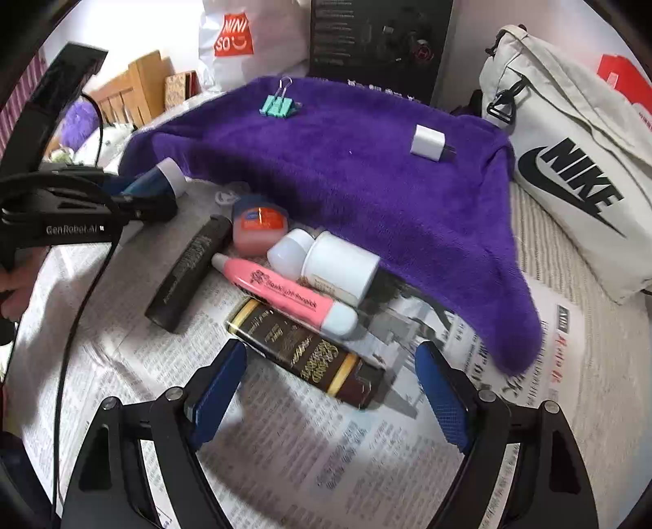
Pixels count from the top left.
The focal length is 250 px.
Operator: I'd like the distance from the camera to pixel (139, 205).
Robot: 130 millimeters
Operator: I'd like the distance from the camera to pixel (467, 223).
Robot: 163 millimeters
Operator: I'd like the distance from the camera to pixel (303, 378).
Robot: 103 millimeters
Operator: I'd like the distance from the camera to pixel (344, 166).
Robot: 193 millimeters
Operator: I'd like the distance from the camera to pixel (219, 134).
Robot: 229 millimeters
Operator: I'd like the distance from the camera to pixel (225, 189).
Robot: 156 millimeters
